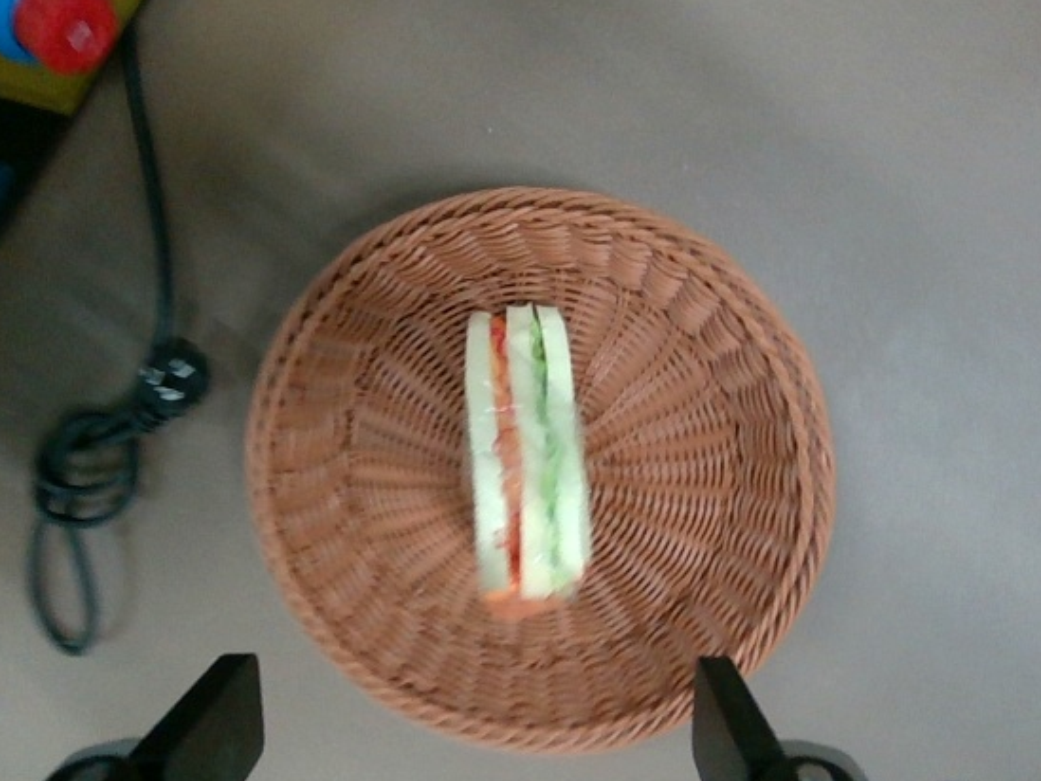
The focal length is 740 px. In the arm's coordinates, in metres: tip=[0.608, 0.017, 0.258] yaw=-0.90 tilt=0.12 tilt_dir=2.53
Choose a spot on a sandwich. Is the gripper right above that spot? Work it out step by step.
Sandwich: pixel (524, 454)
Where the gripper would land: (547, 483)
Gap right in the image: about -0.011 m
Gap up in the image: about 0.011 m
Image right, in the arm's axes = (cos(yaw), sin(yaw)) = (cos(-0.90), sin(-0.90)) = (0.622, -0.783)
Image up, in the arm's axes = (-sin(yaw), cos(yaw)) = (0.783, 0.622)
Move = gap right * image right + gap up * image up = -0.011 * (0.622, -0.783) + 0.011 * (0.783, 0.622) = (0.002, 0.015) m
Target = tip + move = (0.608, 0.017) + (0.002, 0.015) = (0.610, 0.032) m
Distance to move = sqrt(0.002^2 + 0.015^2) = 0.015 m
Lined up (within 0.02 m)? 0.015 < 0.02, so yes
